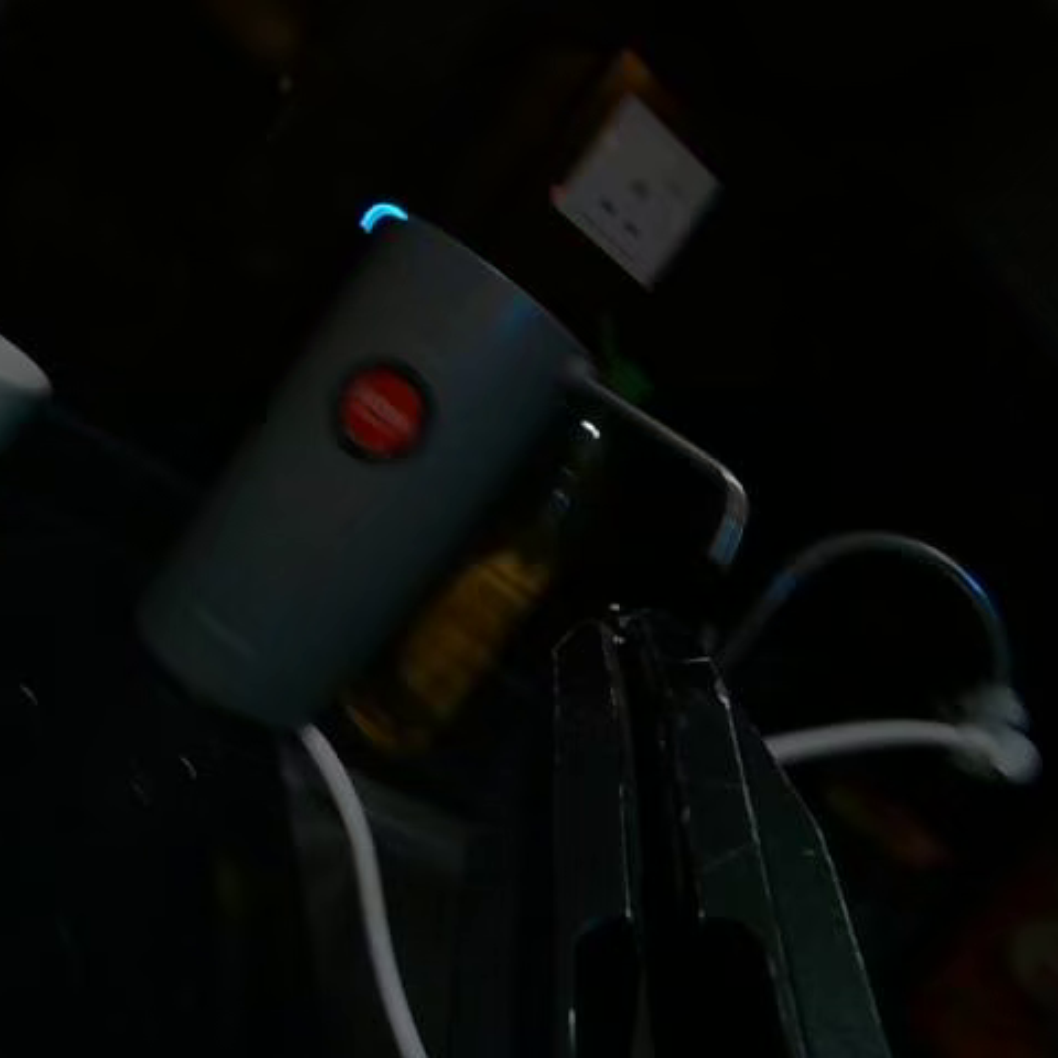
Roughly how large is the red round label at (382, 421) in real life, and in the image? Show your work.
Actual span ≈ 4.6 cm
Edge pixels: (382, 366), (382, 457)
Span in the image = 457 - 366 = 91 px
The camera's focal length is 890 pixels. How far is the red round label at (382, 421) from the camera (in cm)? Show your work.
Depth = focal length · actual span / span in the image = 890 · 4.6 / 91 = 45.0 cm
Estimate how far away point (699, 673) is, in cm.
8.7
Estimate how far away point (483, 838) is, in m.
0.07
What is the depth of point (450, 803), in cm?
57.0
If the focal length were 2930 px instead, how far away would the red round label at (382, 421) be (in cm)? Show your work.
Depth = focal length · actual span / span in the image = 2930 · 4.6 / 91 = 148.1 cm
